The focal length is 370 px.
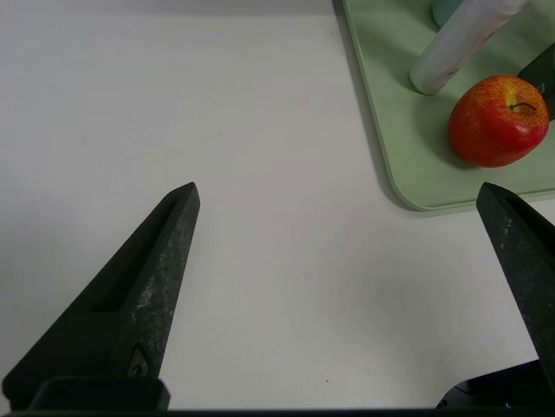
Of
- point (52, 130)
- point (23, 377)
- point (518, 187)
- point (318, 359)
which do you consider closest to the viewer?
point (23, 377)

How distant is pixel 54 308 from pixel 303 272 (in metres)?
0.179

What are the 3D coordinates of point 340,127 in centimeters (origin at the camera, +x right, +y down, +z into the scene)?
(6.0, -7.6, 34.7)

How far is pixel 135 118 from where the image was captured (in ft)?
1.048

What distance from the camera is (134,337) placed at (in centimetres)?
7.6

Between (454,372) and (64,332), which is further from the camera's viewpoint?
(454,372)

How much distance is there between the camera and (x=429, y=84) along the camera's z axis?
356mm

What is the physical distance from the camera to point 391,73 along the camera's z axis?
1.225 feet

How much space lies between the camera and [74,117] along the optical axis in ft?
1.024

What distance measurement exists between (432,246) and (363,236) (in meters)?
0.065

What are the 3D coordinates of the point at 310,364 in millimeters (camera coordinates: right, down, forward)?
(26, 117, 281)

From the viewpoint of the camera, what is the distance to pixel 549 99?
0.340 metres

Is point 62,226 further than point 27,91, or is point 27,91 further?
point 27,91

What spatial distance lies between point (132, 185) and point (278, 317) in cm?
15.4

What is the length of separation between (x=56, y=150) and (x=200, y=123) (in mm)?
112

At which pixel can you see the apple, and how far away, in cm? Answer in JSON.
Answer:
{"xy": [499, 120], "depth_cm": 29.5}

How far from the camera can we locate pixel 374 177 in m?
0.337

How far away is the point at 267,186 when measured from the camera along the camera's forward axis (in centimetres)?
31.8
